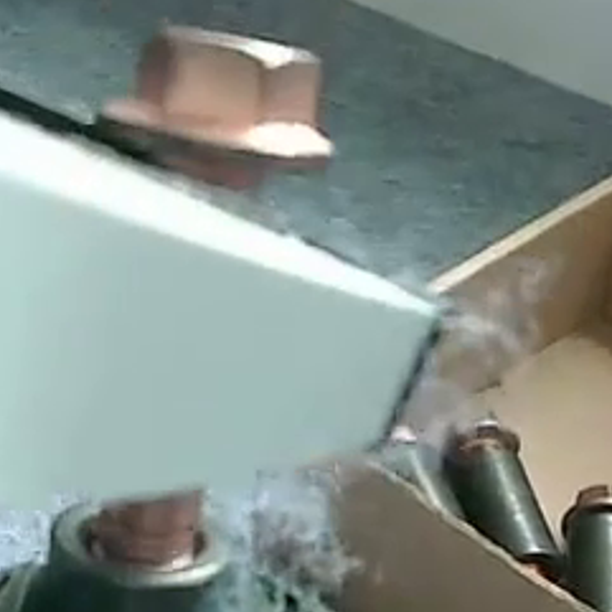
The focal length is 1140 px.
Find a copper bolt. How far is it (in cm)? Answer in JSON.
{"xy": [219, 107], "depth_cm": 9.2}
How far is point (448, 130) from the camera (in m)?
0.456
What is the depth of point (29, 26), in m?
0.513
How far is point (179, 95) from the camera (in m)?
0.092
